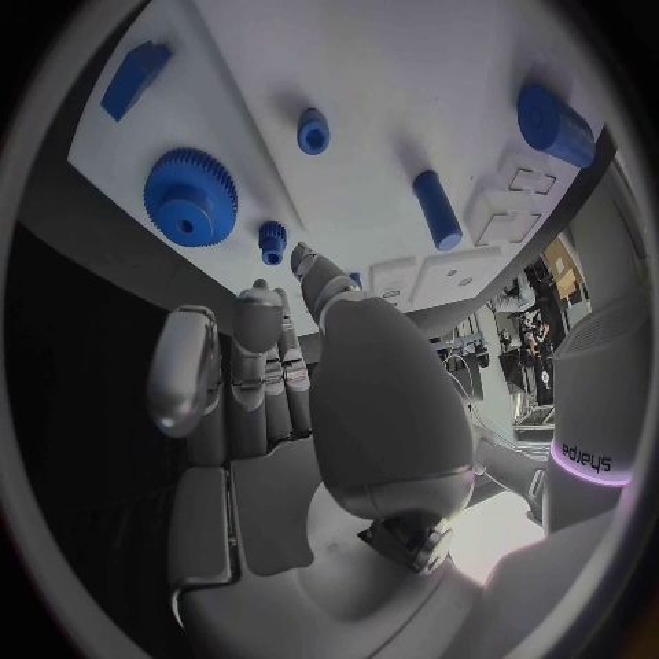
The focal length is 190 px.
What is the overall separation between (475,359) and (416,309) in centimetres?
151.1

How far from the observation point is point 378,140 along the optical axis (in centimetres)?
7.0

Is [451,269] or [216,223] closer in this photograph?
[216,223]

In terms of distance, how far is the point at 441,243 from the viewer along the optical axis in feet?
0.264

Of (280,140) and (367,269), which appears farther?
(367,269)

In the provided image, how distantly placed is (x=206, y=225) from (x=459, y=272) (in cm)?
26.6

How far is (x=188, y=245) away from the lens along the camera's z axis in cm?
10.1

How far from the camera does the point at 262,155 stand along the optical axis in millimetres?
80

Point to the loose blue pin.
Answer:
(437,209)

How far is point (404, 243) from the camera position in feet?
0.516

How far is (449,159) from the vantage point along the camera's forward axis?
7.4 cm

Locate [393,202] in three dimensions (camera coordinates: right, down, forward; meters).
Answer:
(0.046, -0.067, 0.106)

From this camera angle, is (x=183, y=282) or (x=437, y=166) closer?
(x=437, y=166)

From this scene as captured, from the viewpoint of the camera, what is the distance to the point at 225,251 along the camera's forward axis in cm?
14.1

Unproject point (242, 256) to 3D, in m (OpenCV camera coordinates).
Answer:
(-0.073, -0.052, 0.150)

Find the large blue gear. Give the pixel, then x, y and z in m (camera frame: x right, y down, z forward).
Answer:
(191, 197), at (-0.071, -0.057, 0.074)

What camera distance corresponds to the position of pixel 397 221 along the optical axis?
12.6 cm

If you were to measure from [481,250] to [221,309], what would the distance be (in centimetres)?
35.0

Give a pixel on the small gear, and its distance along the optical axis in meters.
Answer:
(273, 243), 0.123 meters

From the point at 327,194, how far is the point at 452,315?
456 millimetres
